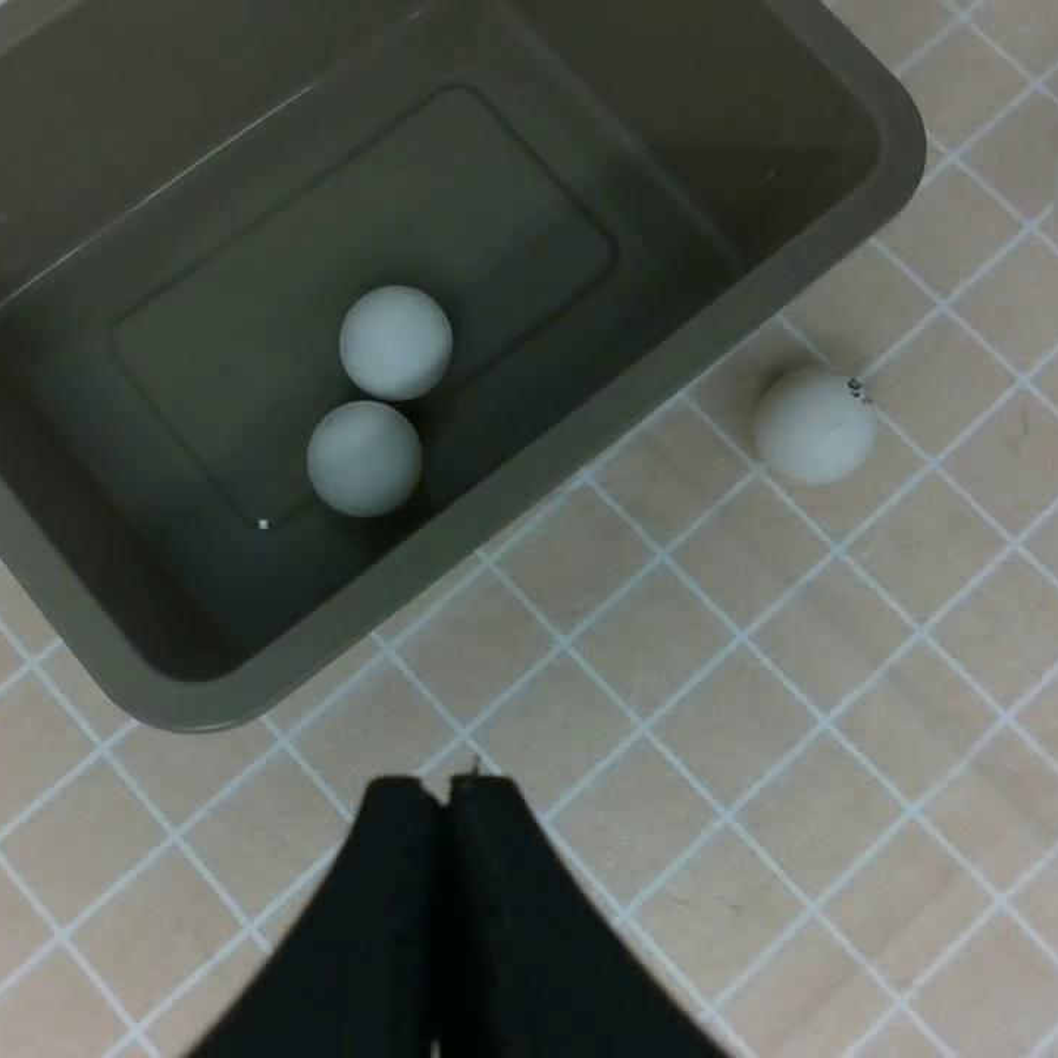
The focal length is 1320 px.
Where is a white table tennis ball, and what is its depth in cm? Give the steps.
Position in the image: (397, 332)
Endpoints: (396, 285), (396, 400)
Size in the image = 400 - 285 = 115 px
Physical size ≈ 3.8 cm
Distance from the camera = focal length * physical size / size in the image = 1320 * 3.8 / 115 = 43.6 cm
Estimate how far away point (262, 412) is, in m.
0.47
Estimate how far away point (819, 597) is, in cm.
46.9
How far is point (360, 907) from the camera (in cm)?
9.1
